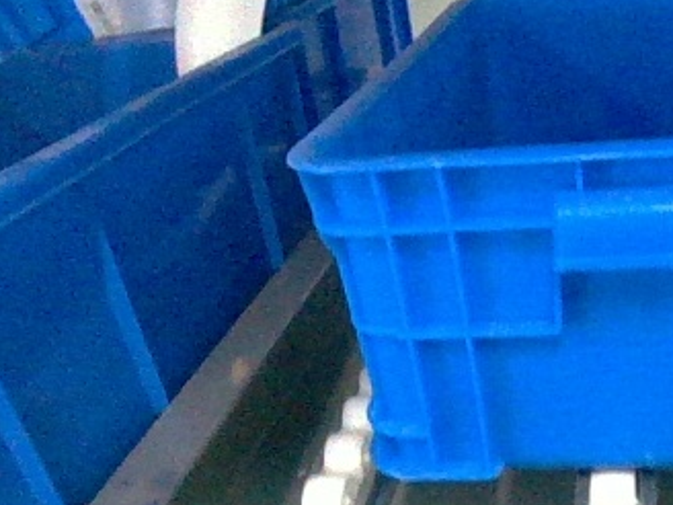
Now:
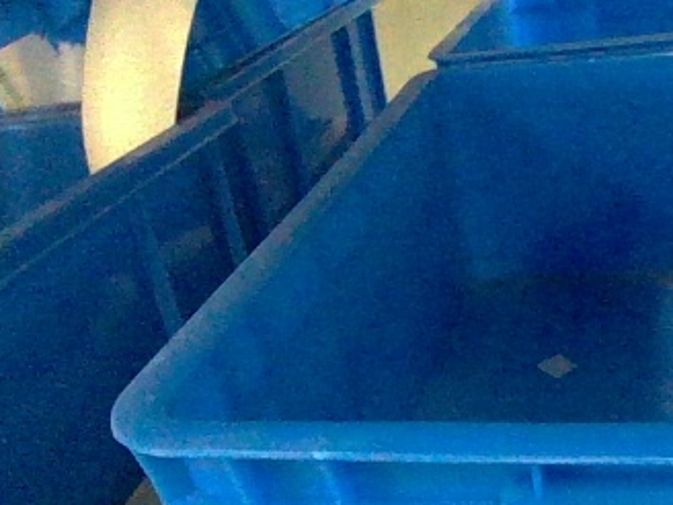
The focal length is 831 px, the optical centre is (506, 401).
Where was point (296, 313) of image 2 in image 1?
[386, 141]
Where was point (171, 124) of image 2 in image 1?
[256, 35]
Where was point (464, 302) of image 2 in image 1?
hidden
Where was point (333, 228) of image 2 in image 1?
[407, 90]
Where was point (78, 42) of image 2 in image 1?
out of view
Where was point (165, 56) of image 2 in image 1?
out of view
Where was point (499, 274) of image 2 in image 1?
hidden
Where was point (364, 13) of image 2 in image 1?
out of view
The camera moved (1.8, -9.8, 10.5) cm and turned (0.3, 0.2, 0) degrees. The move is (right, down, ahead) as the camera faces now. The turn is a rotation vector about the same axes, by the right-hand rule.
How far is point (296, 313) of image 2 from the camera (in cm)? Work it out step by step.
Match in image 1: (386, 141)
Lens distortion: small
With the camera's turn undone = (386, 141) rotated by (-0.3, -0.2, 0) degrees = (383, 146)
Disparity in y = 146 - 313 = -167 px
Pixels from centre = 146 - 401 = -255 px
Depth = (focal length · move down - pixels from centre · move ahead) / disparity = (831 · (-9.8) - (-255) · 10.5) / (-167) = (-8143.8 - (-2677.5)) / (-167) = -5466.3 / (-167) = 32.7 cm
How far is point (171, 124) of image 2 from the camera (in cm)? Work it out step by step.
Match in image 1: (256, 35)
Lens distortion: small
With the camera's turn undone = (256, 35) rotated by (-0.3, -0.2, 0) degrees = (253, 40)
Disparity in y = 40 - 124 = -84 px
Pixels from centre = 40 - 401 = -361 px
Depth = (focal length · move down - pixels from centre · move ahead) / disparity = (831 · (-9.8) - (-361) · 10.5) / (-84) = (-8143.8 - (-3790.5)) / (-84) = -4353.3 / (-84) = 51.8 cm
